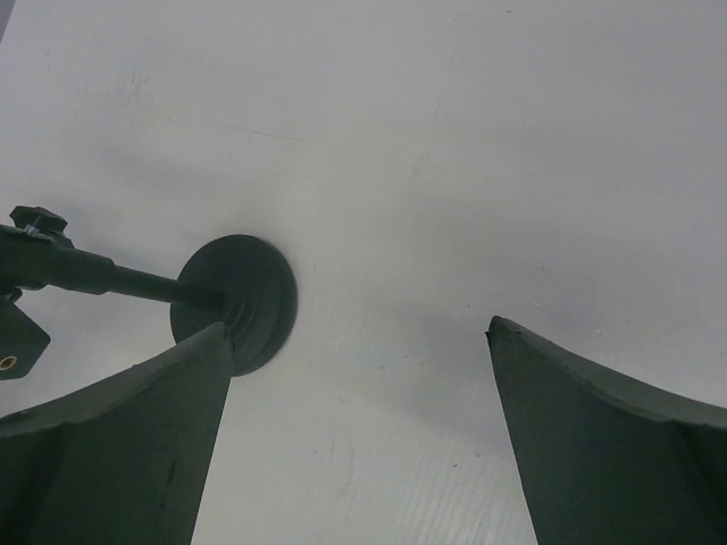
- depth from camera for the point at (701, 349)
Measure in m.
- Close to 0.240 meters.
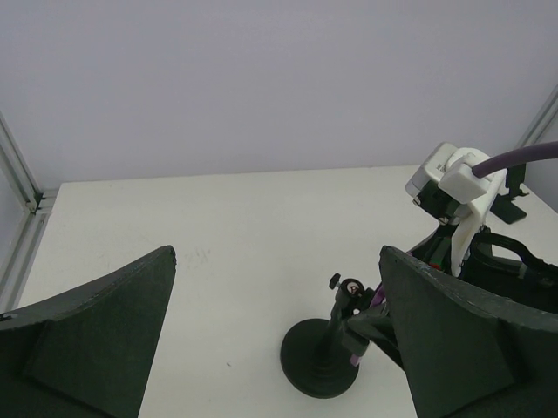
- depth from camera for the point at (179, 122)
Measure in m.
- Close to 0.669 meters.
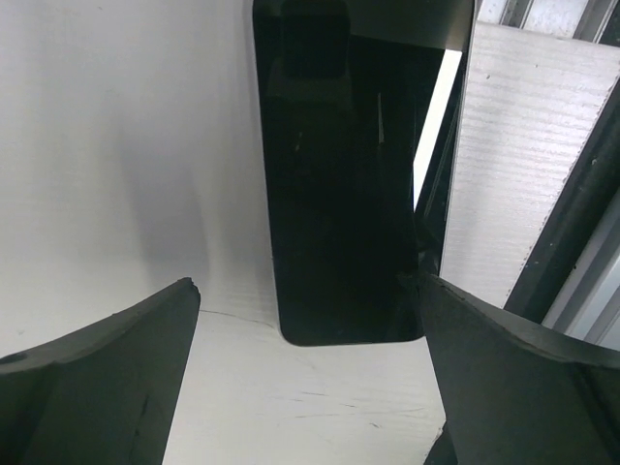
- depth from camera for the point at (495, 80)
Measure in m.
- Close to 0.130 meters.
